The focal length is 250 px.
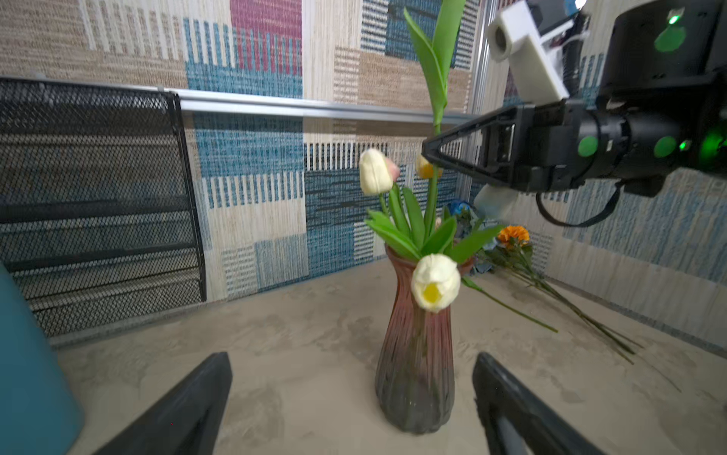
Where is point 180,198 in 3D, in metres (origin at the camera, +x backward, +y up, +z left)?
(-0.482, 0.038, 0.319)

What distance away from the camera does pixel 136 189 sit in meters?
0.454

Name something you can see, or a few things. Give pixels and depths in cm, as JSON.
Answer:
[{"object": "ribbed vase", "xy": [413, 355], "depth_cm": 29.2}]

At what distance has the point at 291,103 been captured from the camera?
501 mm

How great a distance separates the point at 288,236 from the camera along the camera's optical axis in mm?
628

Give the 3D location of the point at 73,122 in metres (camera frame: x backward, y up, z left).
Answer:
(-0.376, 0.135, 0.408)

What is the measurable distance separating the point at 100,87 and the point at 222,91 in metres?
0.172

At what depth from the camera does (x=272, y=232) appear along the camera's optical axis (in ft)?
1.983

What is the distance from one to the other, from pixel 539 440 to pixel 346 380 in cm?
36.2

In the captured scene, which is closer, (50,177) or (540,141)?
(540,141)

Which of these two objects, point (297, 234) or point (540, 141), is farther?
point (297, 234)

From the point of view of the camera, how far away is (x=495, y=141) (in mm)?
228

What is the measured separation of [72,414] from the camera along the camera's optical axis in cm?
29.7

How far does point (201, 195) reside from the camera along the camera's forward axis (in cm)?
51.5

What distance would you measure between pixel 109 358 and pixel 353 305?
1.370 feet

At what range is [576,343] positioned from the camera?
18.07 inches

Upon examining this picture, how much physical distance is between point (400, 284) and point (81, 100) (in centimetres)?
50.7

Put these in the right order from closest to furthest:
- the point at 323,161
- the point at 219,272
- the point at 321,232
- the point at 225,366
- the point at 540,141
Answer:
the point at 225,366, the point at 540,141, the point at 219,272, the point at 323,161, the point at 321,232
